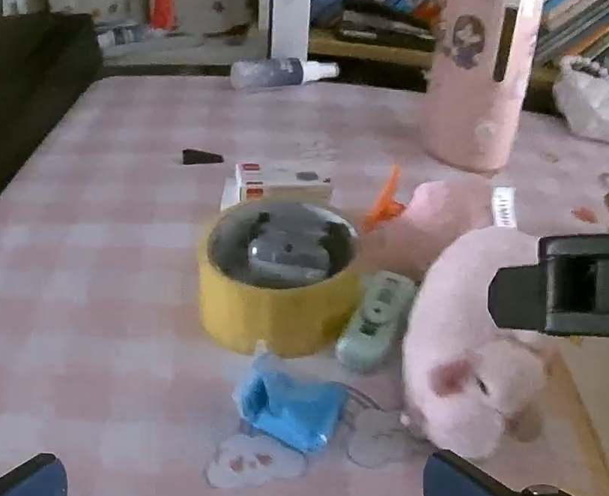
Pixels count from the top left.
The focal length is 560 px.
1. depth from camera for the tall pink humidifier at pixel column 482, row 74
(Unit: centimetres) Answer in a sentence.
Looking through the camera, the tall pink humidifier at pixel column 482, row 74 is about 42.2 centimetres away.
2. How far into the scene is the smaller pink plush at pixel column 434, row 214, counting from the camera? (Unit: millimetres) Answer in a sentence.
The range from the camera to the smaller pink plush at pixel column 434, row 214 is 317 millimetres.
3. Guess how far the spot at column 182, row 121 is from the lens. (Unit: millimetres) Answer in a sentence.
Along the camera's viewing axis, the spot at column 182, row 121 is 499 millimetres out.
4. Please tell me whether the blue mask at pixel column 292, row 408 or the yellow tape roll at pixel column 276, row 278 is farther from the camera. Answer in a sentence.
Looking at the blue mask at pixel column 292, row 408 and the yellow tape roll at pixel column 276, row 278, the one further back is the yellow tape roll.
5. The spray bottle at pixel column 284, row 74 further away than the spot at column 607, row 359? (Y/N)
Y
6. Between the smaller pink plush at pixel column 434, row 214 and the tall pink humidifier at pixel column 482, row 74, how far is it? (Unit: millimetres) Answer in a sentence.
The distance from the tall pink humidifier at pixel column 482, row 74 to the smaller pink plush at pixel column 434, row 214 is 175 millimetres.
